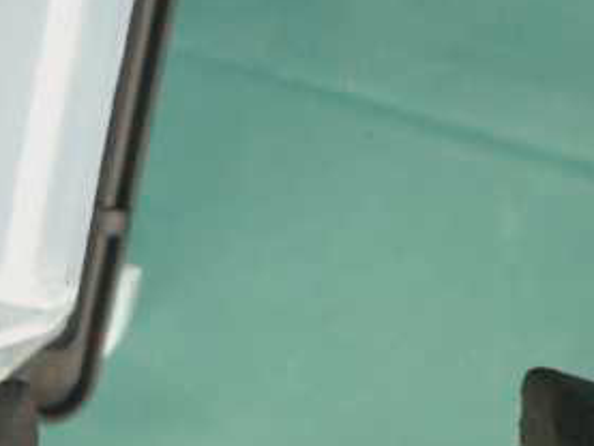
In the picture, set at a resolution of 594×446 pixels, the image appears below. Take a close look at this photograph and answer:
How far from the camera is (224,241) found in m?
0.41

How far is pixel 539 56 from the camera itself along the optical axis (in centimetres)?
39.0

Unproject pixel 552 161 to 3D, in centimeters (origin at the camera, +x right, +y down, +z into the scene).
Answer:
(7.1, -1.7, 39.4)

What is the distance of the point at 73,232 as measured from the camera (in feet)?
0.82

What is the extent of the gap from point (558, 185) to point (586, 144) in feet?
0.04

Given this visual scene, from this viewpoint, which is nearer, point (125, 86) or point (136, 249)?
point (125, 86)

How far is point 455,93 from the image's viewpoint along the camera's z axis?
1.293ft

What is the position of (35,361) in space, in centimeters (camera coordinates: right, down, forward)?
(-5.7, 3.0, 30.0)

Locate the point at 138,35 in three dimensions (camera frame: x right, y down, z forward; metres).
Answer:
(-0.033, -0.039, 0.292)

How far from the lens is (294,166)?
1.318ft

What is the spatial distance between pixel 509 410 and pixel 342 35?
118mm

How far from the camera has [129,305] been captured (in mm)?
408

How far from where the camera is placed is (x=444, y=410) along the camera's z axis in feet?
1.33

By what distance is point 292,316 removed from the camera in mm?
407

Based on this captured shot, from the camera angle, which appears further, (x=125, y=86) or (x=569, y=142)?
(x=569, y=142)

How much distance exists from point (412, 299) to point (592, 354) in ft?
0.18

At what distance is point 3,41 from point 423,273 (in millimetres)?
193

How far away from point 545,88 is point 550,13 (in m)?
0.02

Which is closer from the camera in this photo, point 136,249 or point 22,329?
point 22,329

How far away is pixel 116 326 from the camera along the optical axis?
40.7cm

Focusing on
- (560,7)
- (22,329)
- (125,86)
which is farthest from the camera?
(560,7)

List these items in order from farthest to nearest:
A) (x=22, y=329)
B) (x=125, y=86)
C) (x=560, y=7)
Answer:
1. (x=560, y=7)
2. (x=125, y=86)
3. (x=22, y=329)

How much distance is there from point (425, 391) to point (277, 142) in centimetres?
8.4
